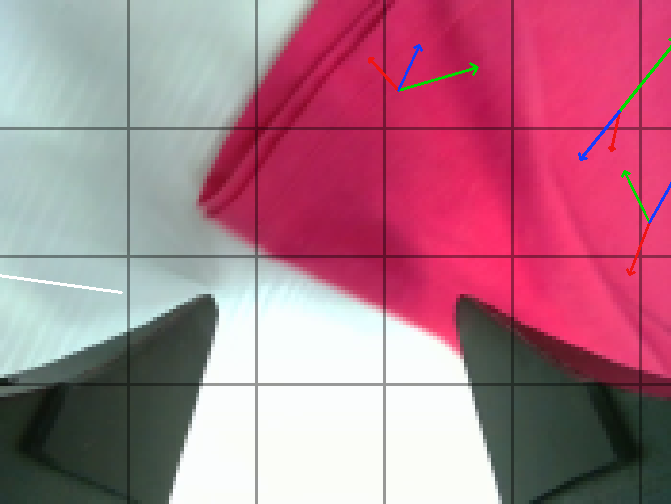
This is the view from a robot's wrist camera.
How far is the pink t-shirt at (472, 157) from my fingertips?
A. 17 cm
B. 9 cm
B. 9 cm
